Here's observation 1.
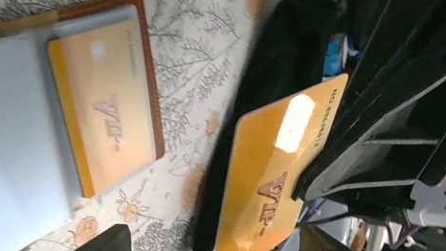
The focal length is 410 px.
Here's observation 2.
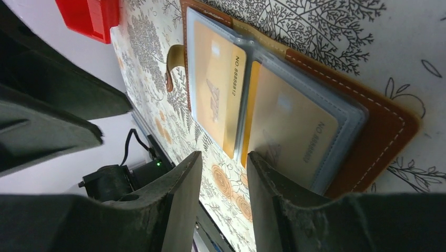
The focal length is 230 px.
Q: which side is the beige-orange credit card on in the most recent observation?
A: right
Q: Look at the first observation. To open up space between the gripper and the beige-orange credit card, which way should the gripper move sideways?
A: right
